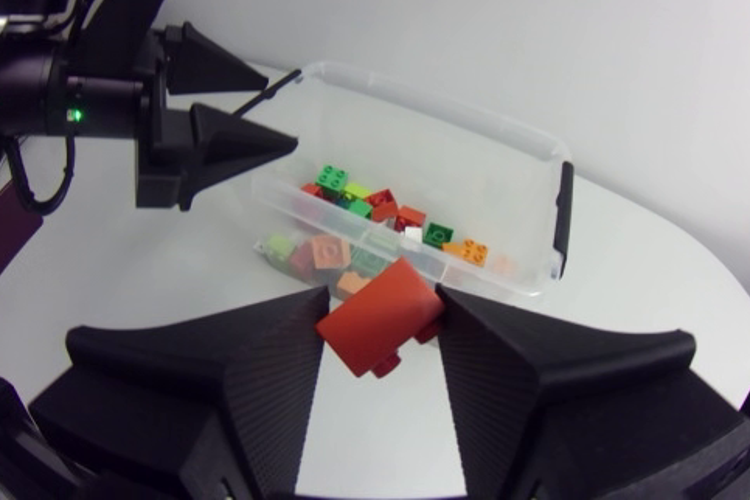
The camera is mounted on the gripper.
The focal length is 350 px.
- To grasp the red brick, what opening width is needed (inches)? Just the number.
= 0.8
